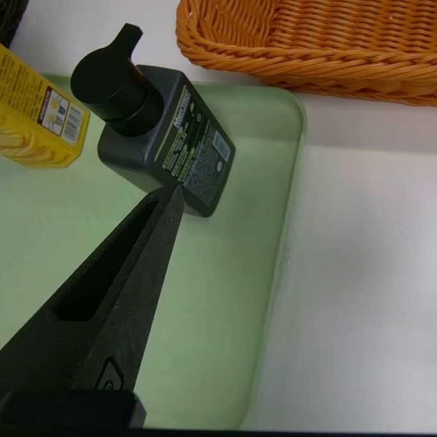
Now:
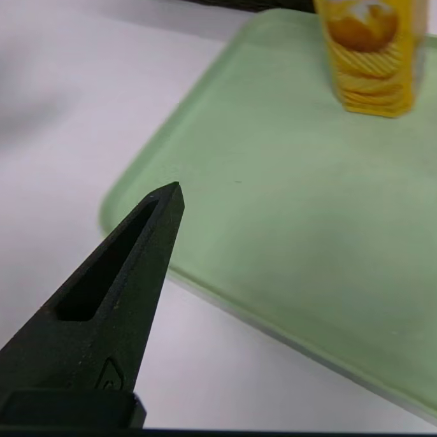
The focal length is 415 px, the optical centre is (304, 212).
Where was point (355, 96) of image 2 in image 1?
[19, 158]
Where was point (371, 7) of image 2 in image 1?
out of view
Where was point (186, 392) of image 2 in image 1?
out of view
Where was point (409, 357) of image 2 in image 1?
hidden
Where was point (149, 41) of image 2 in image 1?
out of view
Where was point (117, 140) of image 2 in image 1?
out of view
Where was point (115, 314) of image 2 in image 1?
on the gripper
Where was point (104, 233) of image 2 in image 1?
out of view
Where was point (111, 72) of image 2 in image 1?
out of view
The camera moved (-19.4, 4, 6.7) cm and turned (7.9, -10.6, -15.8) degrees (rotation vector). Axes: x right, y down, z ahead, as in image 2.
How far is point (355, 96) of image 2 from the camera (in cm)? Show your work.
Match in image 1: (19, 158)
Lens distortion: small
Without the rotation = (19, 158) rotated by (-7.9, 10.6, 15.8) degrees = (138, 160)
Parallax in x = 138 − 355 = -217 px
Pixels from centre = 138 − 304 = -166 px
Depth = (focal length × move right − pixels from centre × move ahead) ÷ parallax = (415 × (-19.4) − (-166) × 6.7) ÷ (-217) = (-8051 − (-1112.2)) ÷ (-217) = -6938.8 ÷ (-217) = 32.0 cm
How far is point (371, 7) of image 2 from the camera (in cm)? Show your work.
Match in image 1: out of view, so can't triangulate
Depth by eye ≈ 23.8 cm
